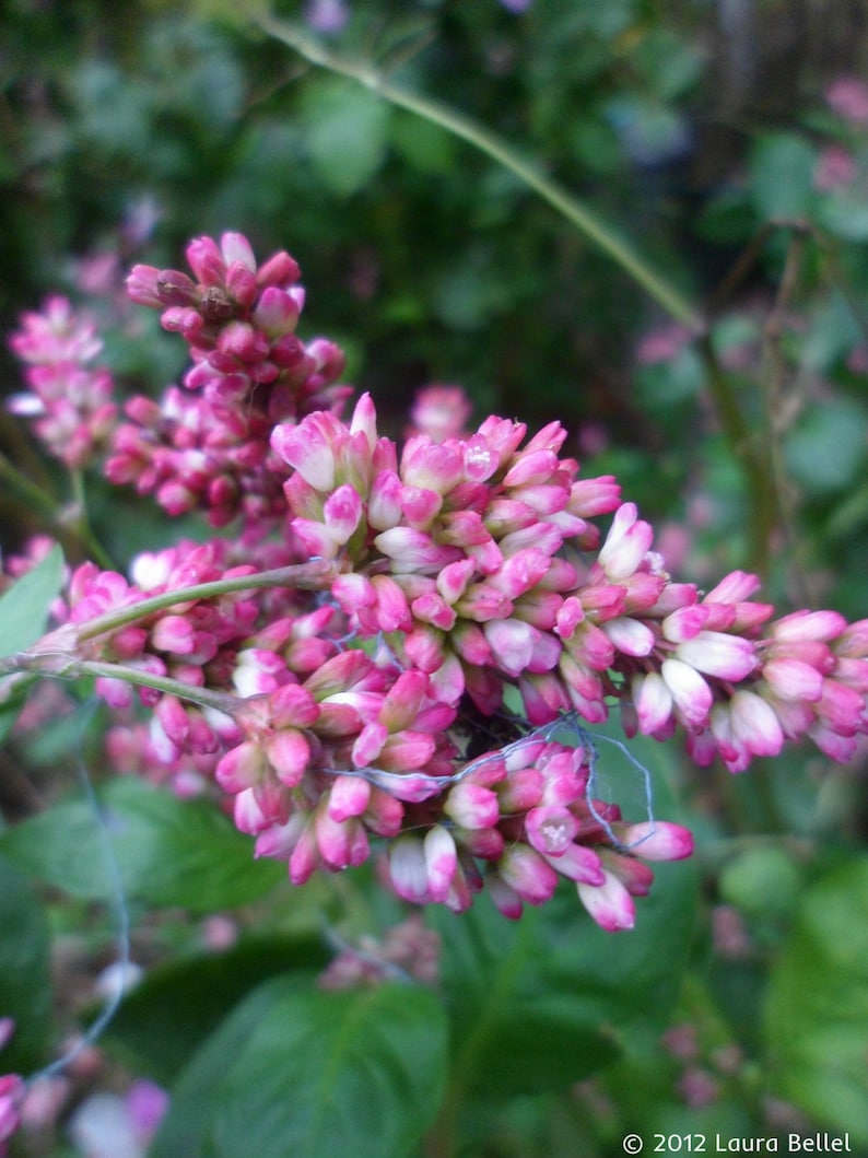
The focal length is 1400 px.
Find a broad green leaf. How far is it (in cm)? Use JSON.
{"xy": [565, 968], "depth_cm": 10.7}
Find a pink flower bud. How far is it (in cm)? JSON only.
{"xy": [656, 840], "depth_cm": 7.5}
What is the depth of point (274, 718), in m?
0.07
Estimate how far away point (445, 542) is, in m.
0.07
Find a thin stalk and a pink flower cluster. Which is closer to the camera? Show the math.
Thin stalk: pixel (599, 238), depth ≈ 11.9 cm
Pink flower cluster: pixel (224, 384), depth ≈ 8.0 cm
Depths: 8.0 < 11.9
Closer to the camera: pink flower cluster
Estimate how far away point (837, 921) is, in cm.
12.7
